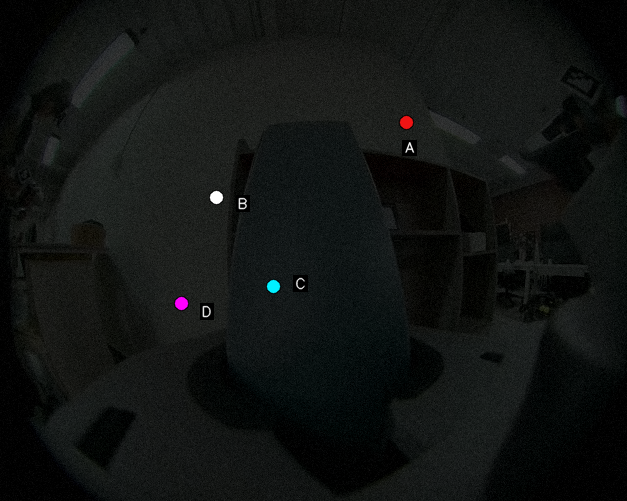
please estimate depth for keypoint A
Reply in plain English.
Keypoint A lies at roughly 48.8cm from the camera.
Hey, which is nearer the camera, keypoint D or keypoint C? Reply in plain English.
Between keypoint D and keypoint C, the lens is nearest to keypoint C.
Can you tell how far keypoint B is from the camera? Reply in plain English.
The scene depth at keypoint B is 44.0cm.
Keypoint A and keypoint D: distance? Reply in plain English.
From keypoint A to keypoint D it is 120.6cm.
